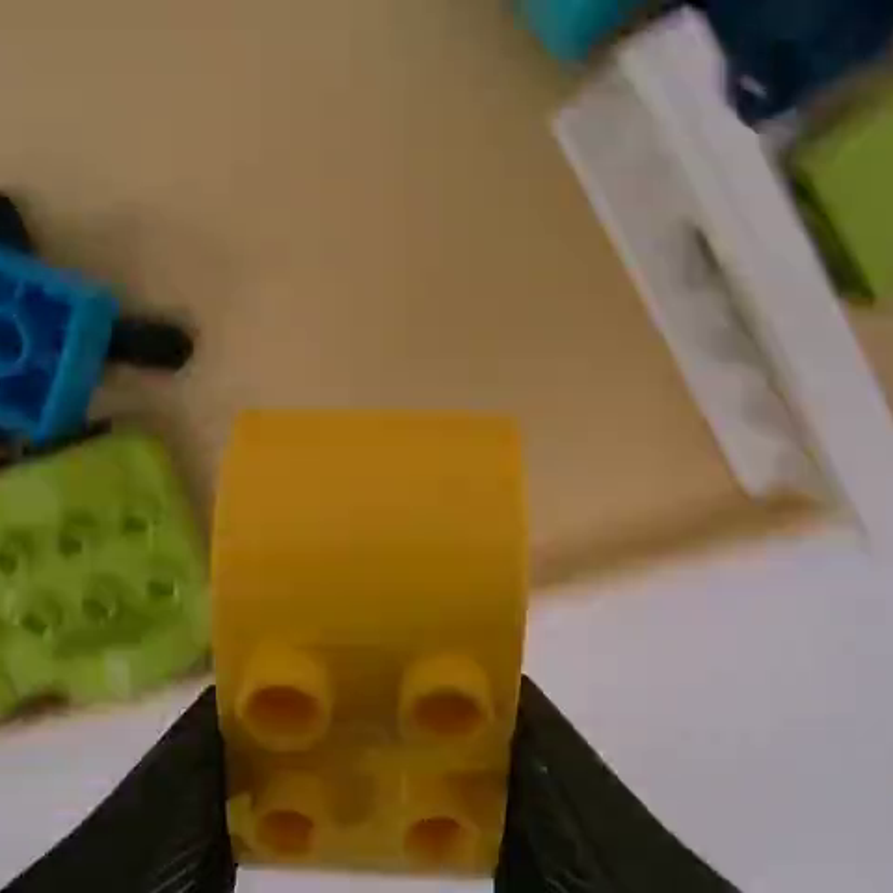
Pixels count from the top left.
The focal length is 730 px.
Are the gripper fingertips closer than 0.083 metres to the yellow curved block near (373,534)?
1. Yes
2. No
1
